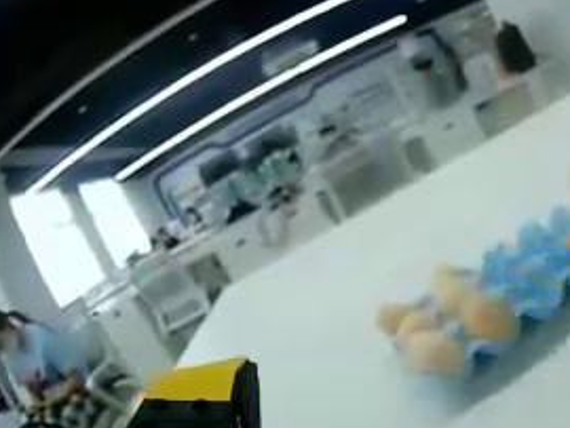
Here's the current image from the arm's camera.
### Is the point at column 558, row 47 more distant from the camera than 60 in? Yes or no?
Yes.

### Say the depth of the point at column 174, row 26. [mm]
4048

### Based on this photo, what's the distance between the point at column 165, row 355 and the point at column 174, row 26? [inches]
114.0

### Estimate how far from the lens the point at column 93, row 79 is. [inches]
162.0

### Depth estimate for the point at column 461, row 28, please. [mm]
4699

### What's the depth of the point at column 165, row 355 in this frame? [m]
3.163

